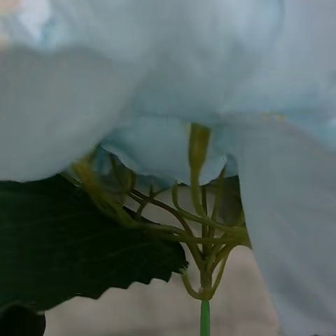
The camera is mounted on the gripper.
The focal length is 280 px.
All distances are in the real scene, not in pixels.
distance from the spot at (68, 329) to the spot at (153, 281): 5 cm.
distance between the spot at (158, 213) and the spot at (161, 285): 4 cm.
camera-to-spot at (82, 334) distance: 14 cm.
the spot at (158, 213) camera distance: 13 cm.
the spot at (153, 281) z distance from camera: 14 cm.
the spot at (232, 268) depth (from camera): 15 cm.
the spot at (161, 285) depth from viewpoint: 14 cm.
